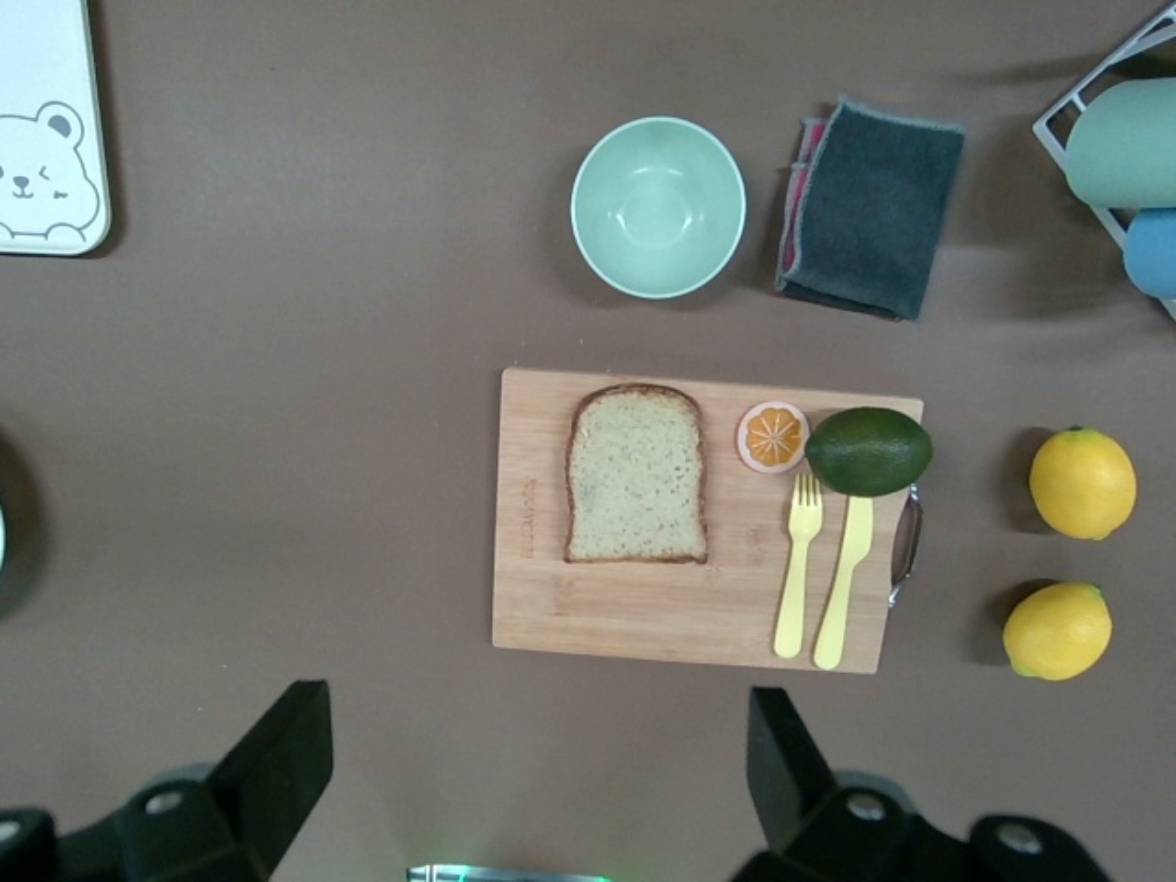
Would swinging the camera right bring the green fruit at (868,451) closer to the middle of the image?
Yes
If this photo were rotated a quarter turn clockwise, which part would the green fruit at (868,451) end up in, top or bottom?
Bottom
